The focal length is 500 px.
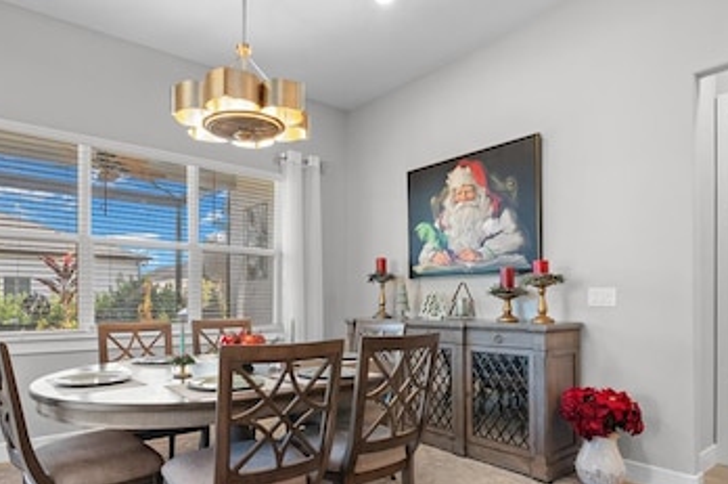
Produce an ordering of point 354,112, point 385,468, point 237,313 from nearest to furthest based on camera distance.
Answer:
1. point 385,468
2. point 237,313
3. point 354,112

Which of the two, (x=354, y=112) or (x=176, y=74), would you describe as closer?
(x=176, y=74)

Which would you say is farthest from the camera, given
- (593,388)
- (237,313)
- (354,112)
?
(354,112)

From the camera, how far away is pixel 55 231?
10.9 ft

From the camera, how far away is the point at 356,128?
5.14 metres

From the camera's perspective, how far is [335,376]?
164 centimetres

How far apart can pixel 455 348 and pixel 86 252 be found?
2.68 metres

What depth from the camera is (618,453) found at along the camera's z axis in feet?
8.99

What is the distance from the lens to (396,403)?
76.8 inches

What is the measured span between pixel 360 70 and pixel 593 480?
135 inches

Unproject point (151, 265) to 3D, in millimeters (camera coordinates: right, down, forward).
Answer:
(-1670, 201, 3759)

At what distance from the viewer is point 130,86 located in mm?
3761

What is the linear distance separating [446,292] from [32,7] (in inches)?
140

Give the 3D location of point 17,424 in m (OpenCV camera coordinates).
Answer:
(-1.17, 0.61, 1.51)

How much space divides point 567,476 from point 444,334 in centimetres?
113

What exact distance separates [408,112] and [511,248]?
65.0 inches

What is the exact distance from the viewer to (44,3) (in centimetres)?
328

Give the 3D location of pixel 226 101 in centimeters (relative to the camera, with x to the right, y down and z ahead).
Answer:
(-59, -57, 216)

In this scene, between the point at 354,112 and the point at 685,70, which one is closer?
the point at 685,70

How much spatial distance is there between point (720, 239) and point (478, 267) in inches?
57.9

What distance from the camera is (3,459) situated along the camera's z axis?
2.88 m

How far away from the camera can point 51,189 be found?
3.35 m

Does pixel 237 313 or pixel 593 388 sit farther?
pixel 237 313
